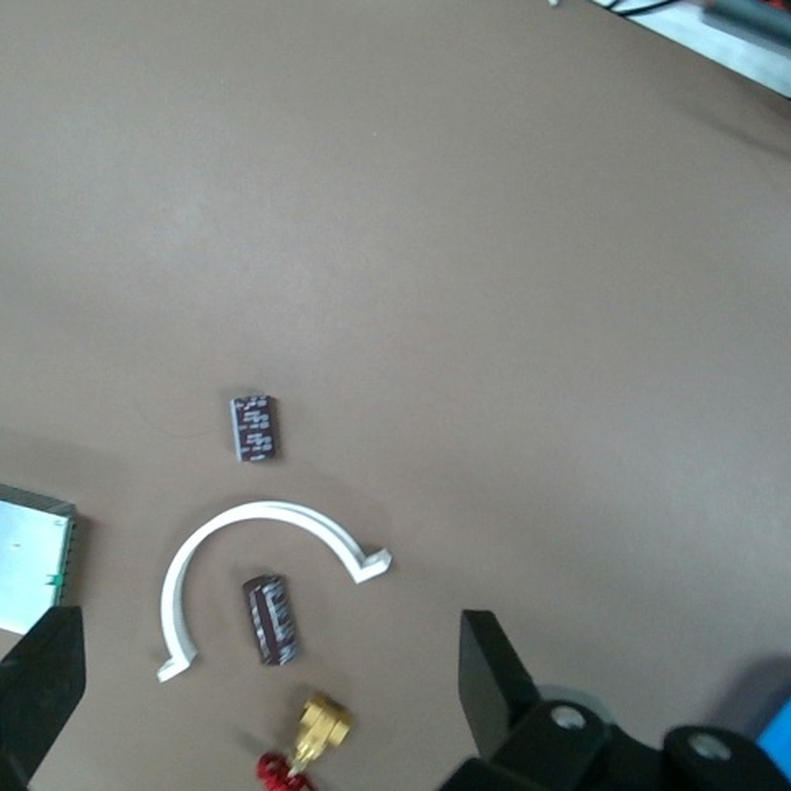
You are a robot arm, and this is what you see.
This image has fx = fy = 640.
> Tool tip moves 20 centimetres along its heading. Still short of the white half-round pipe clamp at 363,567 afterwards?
yep
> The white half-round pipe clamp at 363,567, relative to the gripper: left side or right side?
I'd say right.
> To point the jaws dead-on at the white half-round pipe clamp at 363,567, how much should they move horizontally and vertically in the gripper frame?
Move 4.7 centimetres to the right and 8.4 centimetres down.
